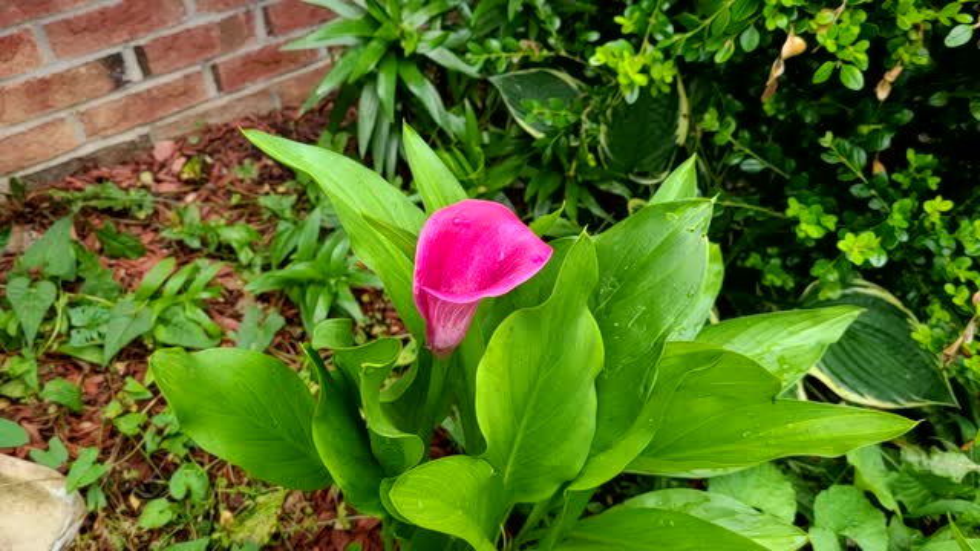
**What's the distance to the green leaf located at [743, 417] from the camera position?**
0.89 m

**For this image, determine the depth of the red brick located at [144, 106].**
1.43 m

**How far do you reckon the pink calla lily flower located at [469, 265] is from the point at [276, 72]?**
0.86 m

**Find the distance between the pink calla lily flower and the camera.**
0.77 m

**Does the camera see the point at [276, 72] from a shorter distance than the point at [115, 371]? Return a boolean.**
False

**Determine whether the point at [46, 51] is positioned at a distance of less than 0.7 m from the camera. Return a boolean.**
False

